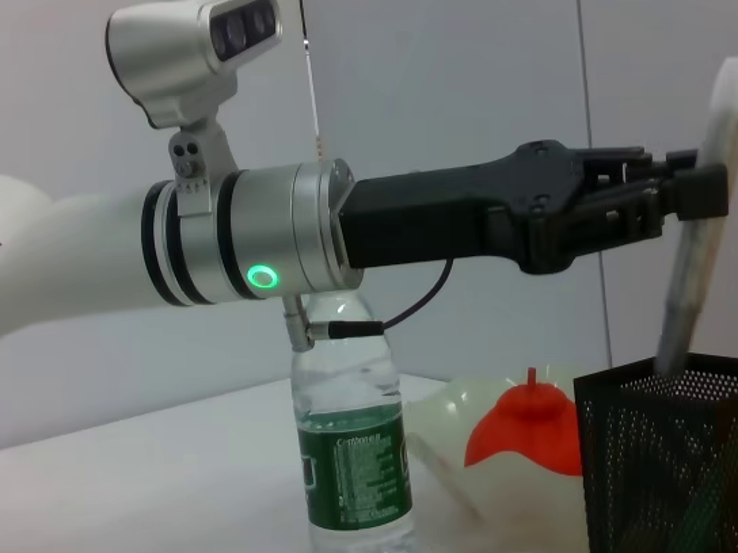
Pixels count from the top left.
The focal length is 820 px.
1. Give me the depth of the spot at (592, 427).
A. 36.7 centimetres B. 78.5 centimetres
A.
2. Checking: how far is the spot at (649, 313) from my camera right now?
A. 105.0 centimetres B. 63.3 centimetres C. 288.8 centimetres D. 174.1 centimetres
B.
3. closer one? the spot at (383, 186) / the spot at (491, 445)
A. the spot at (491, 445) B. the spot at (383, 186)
B.
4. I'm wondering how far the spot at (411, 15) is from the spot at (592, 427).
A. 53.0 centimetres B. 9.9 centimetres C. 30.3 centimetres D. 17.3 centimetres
A.
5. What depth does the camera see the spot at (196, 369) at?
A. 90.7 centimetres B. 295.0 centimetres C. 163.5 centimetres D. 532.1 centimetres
A.
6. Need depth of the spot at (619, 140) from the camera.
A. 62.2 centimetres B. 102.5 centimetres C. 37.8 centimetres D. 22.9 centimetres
A.
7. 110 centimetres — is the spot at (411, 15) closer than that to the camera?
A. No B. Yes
B.
